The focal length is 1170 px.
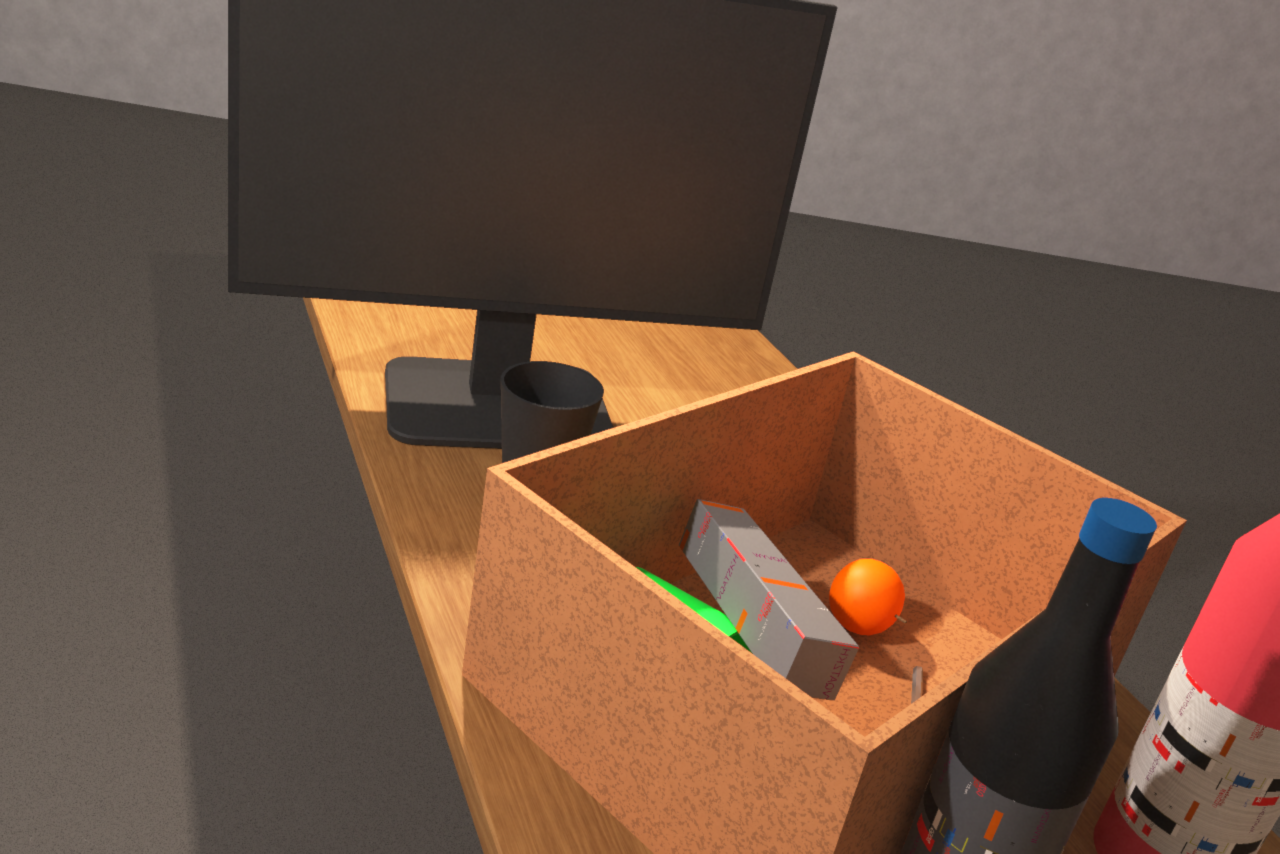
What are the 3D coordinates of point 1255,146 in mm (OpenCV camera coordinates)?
(2233, -1017, 4226)

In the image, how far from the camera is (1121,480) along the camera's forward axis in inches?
111.21

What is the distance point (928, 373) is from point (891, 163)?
1333 mm

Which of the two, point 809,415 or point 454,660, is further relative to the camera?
point 809,415

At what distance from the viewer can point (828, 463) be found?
3.427 ft

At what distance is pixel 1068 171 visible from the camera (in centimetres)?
426.9

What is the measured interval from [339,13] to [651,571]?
521 mm

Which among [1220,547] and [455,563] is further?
[1220,547]

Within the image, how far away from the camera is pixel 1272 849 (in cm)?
80.0

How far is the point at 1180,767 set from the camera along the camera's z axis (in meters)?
0.70

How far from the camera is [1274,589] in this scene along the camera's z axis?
2.099 feet

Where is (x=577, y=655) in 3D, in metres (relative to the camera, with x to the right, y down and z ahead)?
(-0.038, 0.140, 0.715)

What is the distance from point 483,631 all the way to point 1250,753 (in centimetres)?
47.4

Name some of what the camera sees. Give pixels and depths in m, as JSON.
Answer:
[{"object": "bottle", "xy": [1038, 709], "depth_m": 0.565}, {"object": "box", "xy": [767, 599], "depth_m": 0.759}]

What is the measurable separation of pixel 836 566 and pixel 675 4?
0.51m

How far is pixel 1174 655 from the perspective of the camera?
7.239 ft

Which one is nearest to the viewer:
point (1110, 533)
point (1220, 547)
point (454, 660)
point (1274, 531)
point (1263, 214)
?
point (1110, 533)

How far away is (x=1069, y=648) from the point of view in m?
0.56
